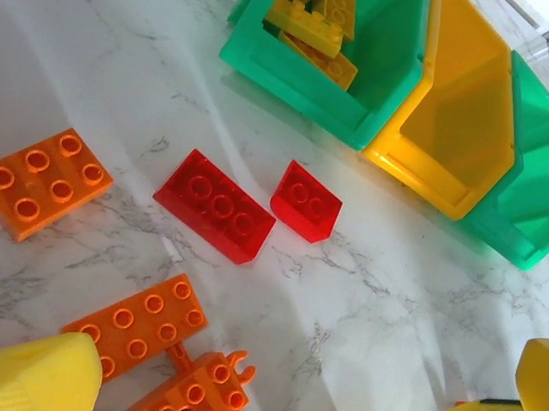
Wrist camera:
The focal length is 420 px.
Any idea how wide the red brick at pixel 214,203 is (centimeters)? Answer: 4
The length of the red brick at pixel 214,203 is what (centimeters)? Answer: 6
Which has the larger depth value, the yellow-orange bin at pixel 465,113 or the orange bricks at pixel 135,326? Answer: yellow-orange bin
